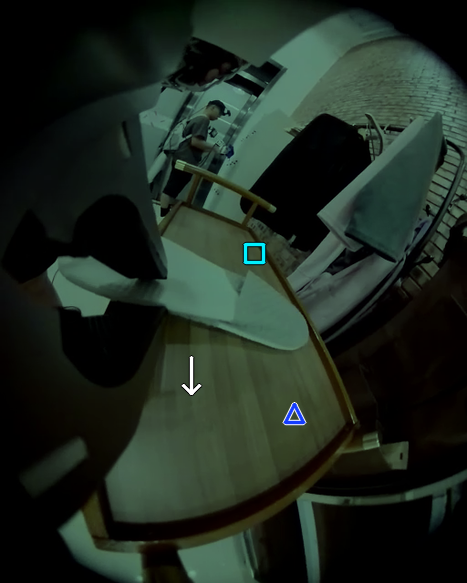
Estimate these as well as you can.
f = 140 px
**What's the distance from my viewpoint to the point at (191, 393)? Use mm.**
About 92mm from the camera.

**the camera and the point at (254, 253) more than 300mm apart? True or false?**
True.

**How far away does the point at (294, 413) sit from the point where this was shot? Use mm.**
Around 107mm.

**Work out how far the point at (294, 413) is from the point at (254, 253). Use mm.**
346mm

